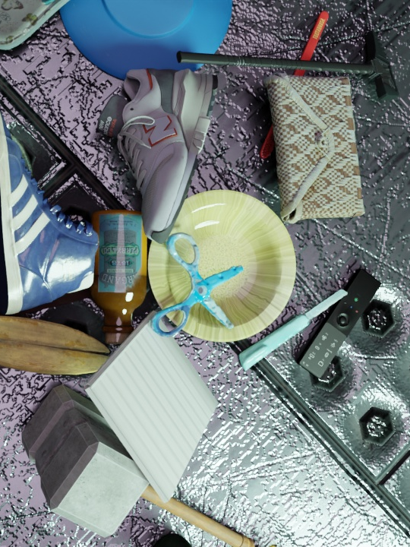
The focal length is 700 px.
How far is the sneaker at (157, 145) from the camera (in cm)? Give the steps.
Edges: (212, 73), (156, 241)
Real span across the line of sight ≈ 20.8 cm
Span in the image = √((212 − 156)² + (241 − 73)²) = 177 px
Distance from the camera = focal length × real span ÷ span in the image = 700 × 20.8 ÷ 177 = 82.3 cm
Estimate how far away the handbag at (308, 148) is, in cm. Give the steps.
Edges: (307, 76), (322, 218)
Real span across the line of sight ≈ 17.7 cm
Span in the image = √((322 − 307)² + (218 − 76)²) = 143 px
Distance from the camera = focal length × real span ÷ span in the image = 700 × 17.7 ÷ 143 = 86.6 cm
